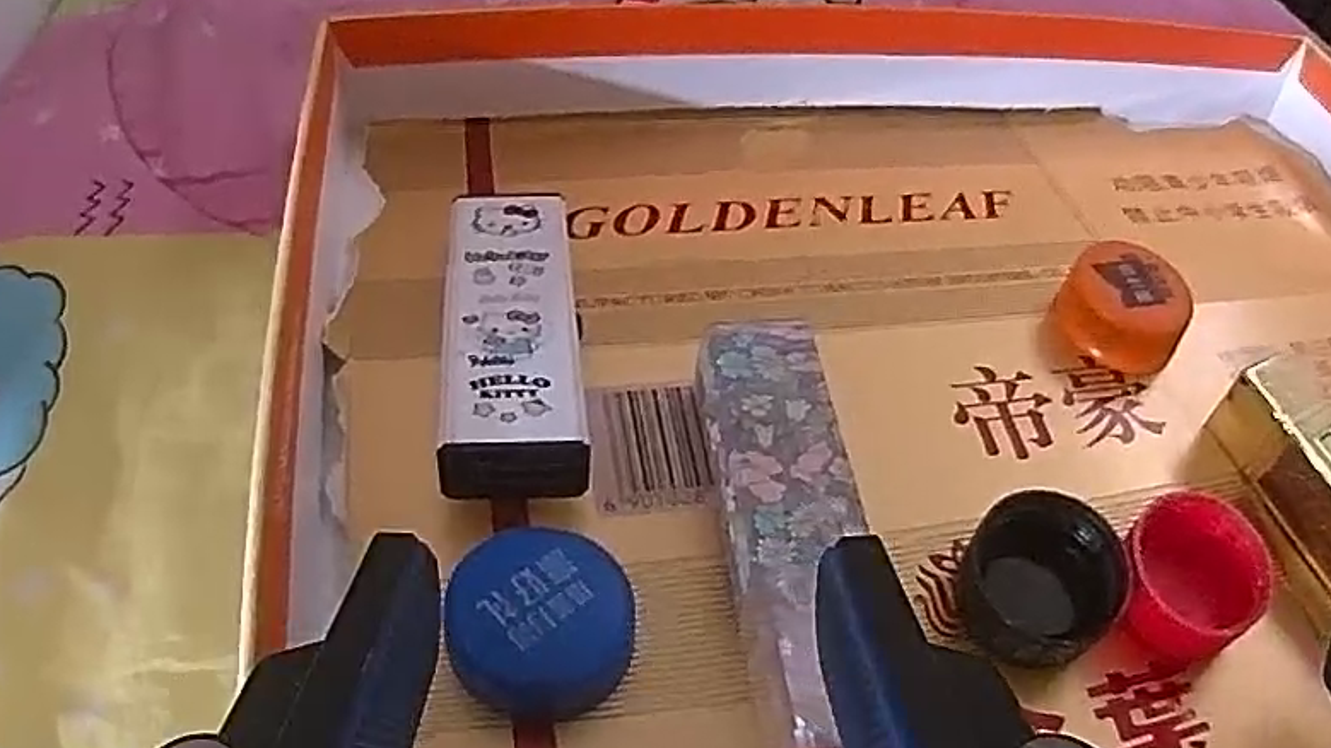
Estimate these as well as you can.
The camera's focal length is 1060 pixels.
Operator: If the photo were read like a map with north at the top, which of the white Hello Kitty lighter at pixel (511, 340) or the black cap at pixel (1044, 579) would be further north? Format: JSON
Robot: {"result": "the white Hello Kitty lighter"}
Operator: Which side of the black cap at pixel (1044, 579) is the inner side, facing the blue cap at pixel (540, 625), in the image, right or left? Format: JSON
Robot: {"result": "left"}
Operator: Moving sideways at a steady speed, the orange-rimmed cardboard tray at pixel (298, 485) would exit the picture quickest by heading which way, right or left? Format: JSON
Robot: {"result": "left"}
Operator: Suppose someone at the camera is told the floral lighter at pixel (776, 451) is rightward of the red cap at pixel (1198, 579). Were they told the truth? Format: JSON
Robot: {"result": "no"}
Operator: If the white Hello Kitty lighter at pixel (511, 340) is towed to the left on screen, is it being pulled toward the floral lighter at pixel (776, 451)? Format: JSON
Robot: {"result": "no"}
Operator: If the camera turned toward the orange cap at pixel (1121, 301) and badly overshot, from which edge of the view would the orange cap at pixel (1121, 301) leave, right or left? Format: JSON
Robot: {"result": "left"}
